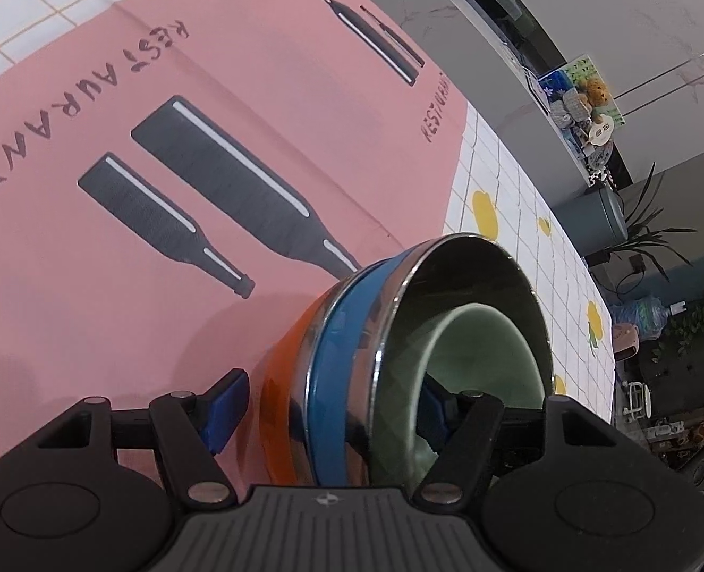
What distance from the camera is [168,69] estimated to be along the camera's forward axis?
0.19 meters

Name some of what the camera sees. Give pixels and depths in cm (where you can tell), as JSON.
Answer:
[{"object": "pink mat", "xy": [166, 114], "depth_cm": 18.0}, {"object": "blue-banded steel bowl", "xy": [341, 353], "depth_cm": 10.8}, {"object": "orange bowl", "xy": [282, 380]}, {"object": "grey counter", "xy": [458, 18], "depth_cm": 111.0}, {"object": "pale green bowl", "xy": [479, 353], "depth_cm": 15.9}]

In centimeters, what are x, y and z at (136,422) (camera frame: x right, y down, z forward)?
(-5.4, 3.5, 8.5)

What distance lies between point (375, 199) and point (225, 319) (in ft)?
0.47

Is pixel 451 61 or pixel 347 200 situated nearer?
pixel 347 200

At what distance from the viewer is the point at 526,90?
1245 millimetres

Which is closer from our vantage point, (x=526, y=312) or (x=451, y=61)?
(x=526, y=312)

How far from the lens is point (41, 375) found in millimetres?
114

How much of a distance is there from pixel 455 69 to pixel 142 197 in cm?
142.6

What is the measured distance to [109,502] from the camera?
4.9cm

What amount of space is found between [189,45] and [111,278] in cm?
16.0

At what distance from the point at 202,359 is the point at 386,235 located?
0.15 m

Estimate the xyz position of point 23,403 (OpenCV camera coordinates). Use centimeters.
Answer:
(-12.2, 4.5, 10.6)

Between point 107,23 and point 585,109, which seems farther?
point 585,109

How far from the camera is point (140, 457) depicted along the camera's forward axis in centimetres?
13.0

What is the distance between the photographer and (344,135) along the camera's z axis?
10.63 inches

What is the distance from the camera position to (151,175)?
168mm

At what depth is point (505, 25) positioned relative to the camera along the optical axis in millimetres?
1288
